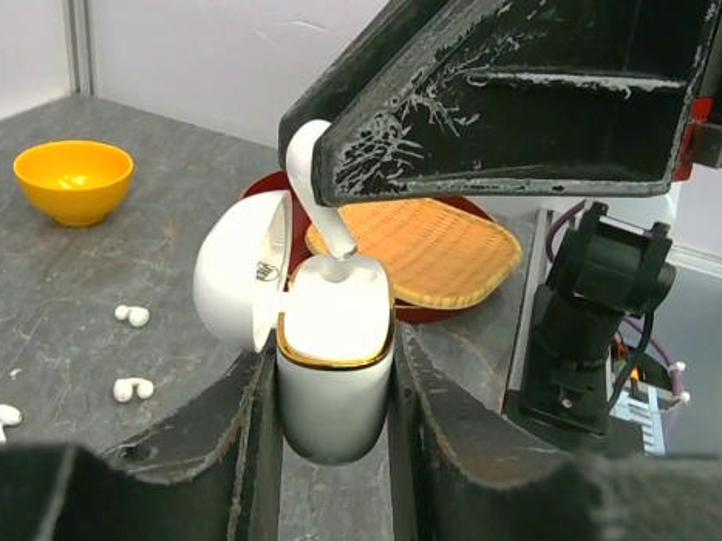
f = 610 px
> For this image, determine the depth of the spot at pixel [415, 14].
0.132 m
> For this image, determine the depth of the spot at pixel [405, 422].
0.098 m
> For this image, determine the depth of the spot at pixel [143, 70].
0.903 m
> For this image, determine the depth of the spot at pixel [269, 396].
0.106 m
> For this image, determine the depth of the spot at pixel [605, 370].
0.546 m
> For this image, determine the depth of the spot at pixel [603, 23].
0.129 m
